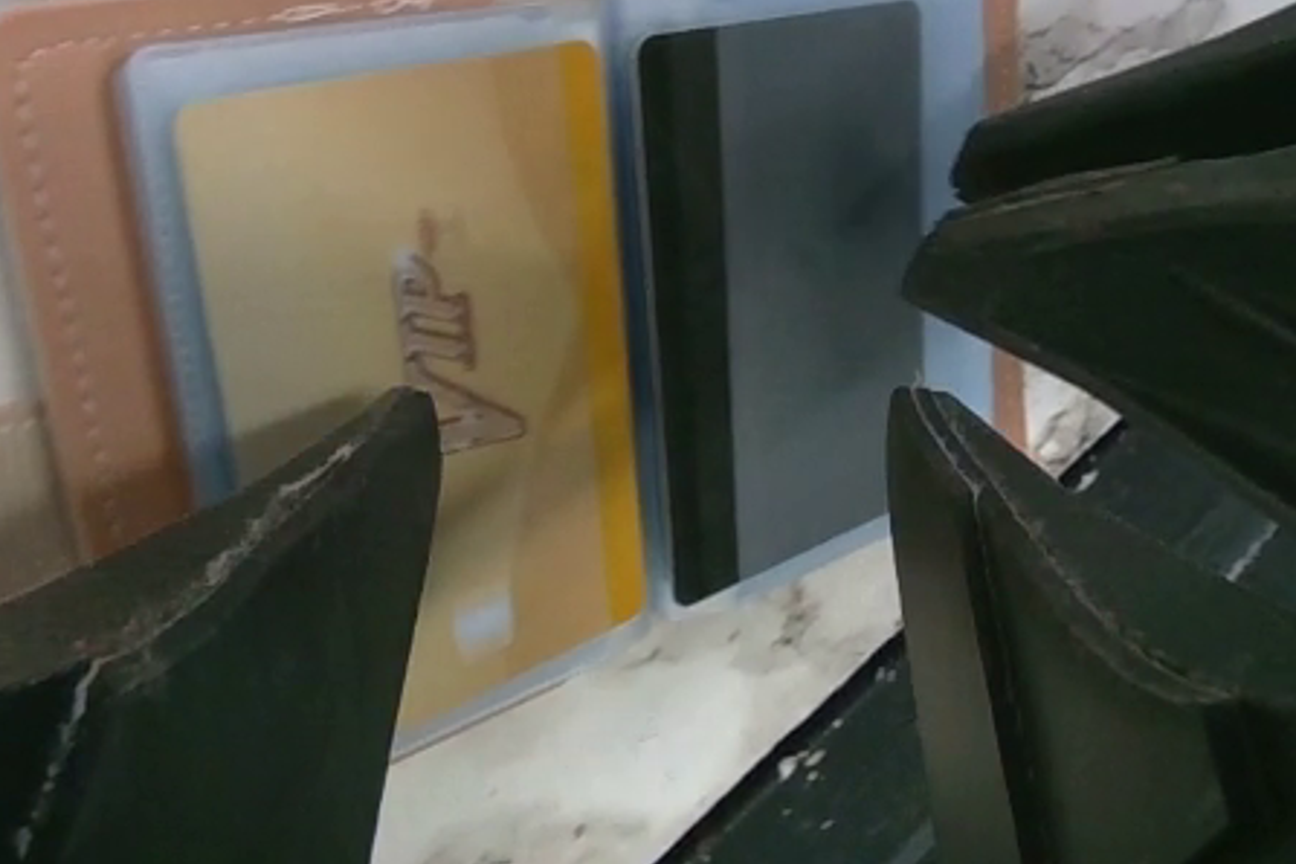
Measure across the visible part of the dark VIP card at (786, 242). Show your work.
Real size ~ 8.6 cm
Edge pixels: (778, 20), (798, 556)
Size in the image = sqrt((798 - 778)**2 + (556 - 20)**2) = 536 px
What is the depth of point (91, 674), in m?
0.067
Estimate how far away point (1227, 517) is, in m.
0.315
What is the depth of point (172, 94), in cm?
13.7
